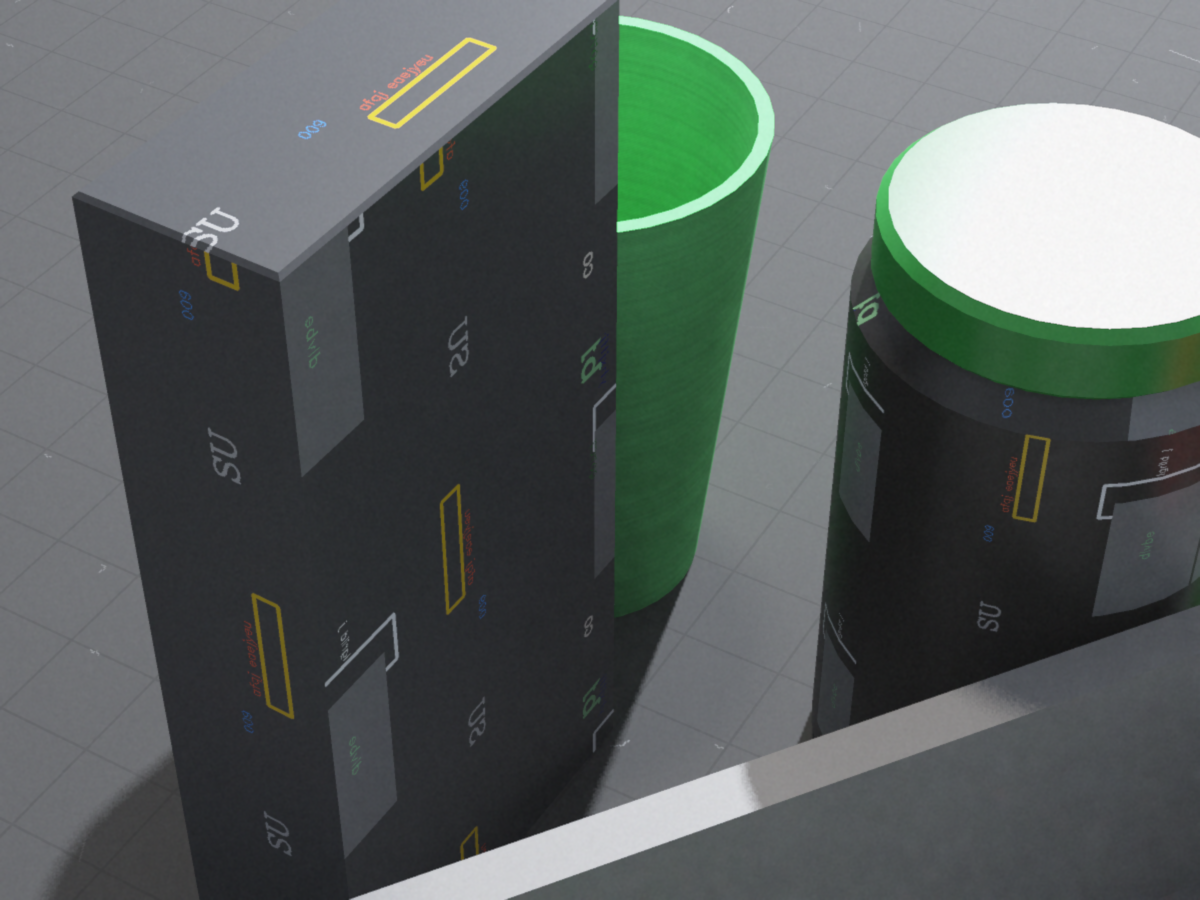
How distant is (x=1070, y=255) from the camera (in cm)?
38.7

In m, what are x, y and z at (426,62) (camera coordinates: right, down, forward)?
(-0.027, -0.060, 0.357)

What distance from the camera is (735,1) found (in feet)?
2.34

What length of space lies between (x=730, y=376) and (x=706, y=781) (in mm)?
209

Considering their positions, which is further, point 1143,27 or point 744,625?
point 1143,27

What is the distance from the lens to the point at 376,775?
399mm

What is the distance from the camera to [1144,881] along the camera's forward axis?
0.45 metres

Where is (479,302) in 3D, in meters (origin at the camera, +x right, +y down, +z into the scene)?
(-0.019, -0.023, 0.369)

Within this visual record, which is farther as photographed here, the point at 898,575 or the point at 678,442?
the point at 678,442

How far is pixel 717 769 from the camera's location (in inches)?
18.99

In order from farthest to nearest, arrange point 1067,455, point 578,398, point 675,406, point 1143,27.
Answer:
point 1143,27 > point 675,406 > point 578,398 > point 1067,455

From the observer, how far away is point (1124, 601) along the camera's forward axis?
1.342 ft

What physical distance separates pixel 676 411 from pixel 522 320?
95 millimetres

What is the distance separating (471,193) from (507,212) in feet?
0.04

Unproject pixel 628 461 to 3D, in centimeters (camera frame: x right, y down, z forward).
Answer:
(0.6, 0.2, 47.8)

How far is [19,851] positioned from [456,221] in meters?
0.19

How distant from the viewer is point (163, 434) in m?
0.35

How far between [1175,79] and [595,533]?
317 millimetres

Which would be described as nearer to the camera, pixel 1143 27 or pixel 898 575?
pixel 898 575

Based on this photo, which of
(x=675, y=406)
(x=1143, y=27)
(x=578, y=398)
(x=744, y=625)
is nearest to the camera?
(x=578, y=398)

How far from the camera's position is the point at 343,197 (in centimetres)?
33.0

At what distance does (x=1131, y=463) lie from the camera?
0.39 metres

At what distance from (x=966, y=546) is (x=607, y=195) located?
8.7cm
